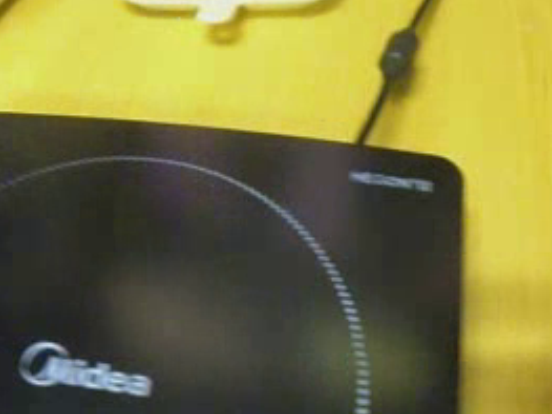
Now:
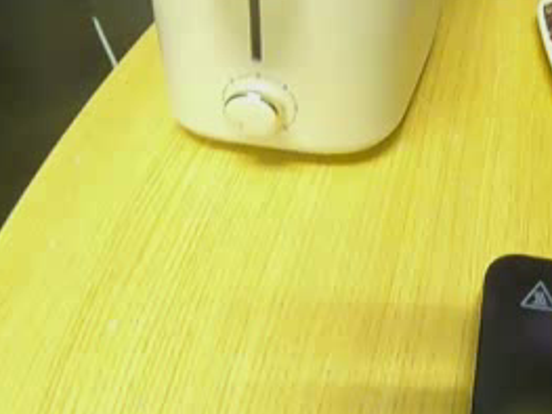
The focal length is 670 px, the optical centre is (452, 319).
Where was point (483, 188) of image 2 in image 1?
[16, 73]
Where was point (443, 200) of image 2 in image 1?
out of view
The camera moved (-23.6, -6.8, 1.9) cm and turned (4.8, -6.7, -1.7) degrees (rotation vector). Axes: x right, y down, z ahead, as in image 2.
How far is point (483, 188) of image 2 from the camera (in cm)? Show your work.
Match in image 1: (16, 73)
Lens distortion: too large to triangulate
Depth by eye ≈ 34.2 cm
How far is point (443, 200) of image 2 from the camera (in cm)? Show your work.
Match in image 1: out of view, so can't triangulate
Depth by eye ≈ 33.3 cm
